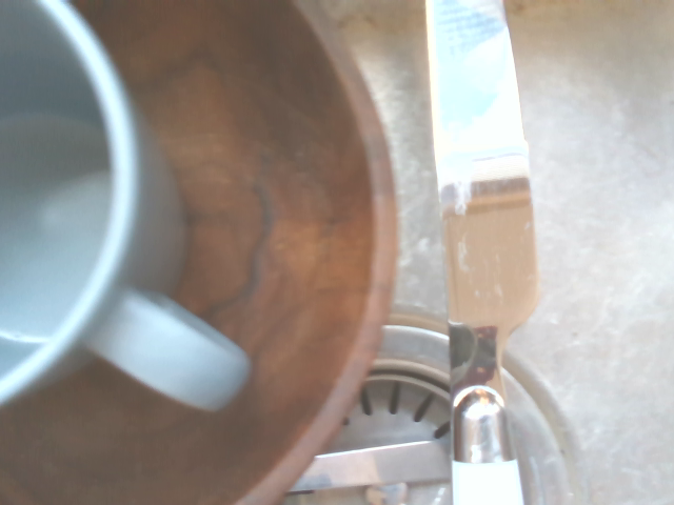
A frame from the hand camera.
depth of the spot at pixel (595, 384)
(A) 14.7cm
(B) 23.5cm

B

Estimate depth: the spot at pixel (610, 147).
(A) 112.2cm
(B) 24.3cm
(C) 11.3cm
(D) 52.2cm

B

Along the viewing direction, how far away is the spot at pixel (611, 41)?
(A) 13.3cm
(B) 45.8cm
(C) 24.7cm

C

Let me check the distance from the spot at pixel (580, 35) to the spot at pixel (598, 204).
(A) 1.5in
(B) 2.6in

B

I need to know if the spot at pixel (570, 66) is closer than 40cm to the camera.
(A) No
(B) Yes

B

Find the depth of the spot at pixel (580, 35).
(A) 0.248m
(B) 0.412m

A

